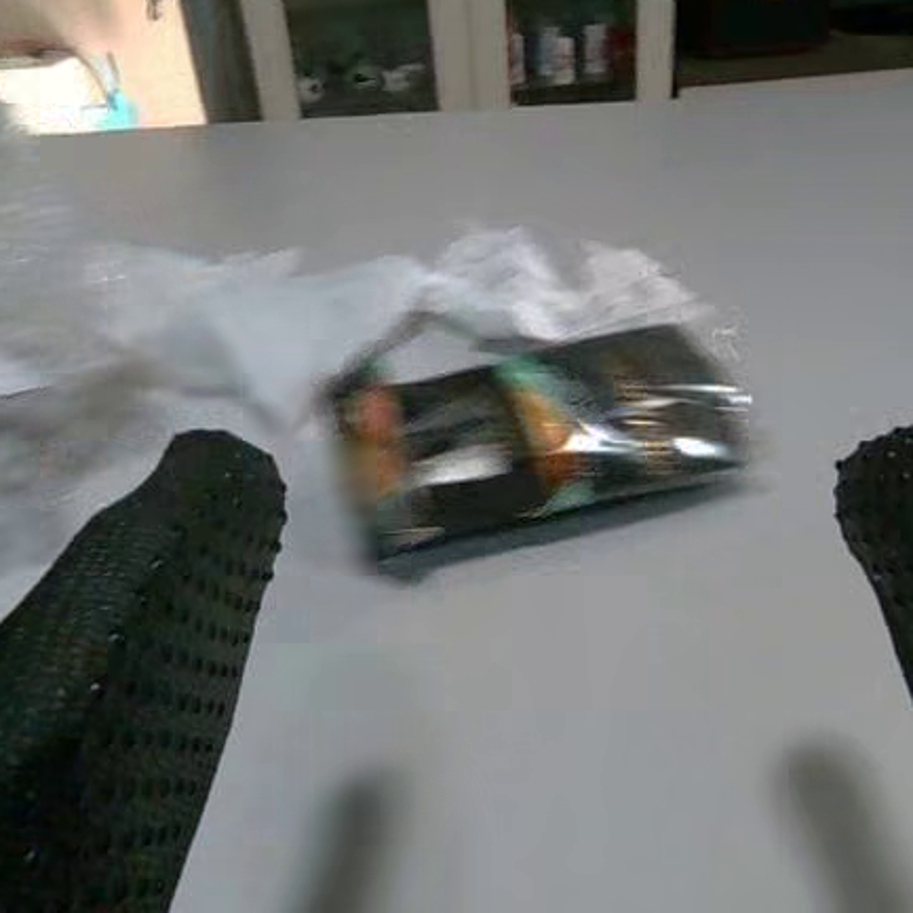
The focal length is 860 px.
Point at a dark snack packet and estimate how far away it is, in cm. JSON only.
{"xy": [547, 433], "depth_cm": 20.4}
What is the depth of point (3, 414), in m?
0.22
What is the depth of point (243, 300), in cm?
27.3
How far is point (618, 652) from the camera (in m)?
0.17
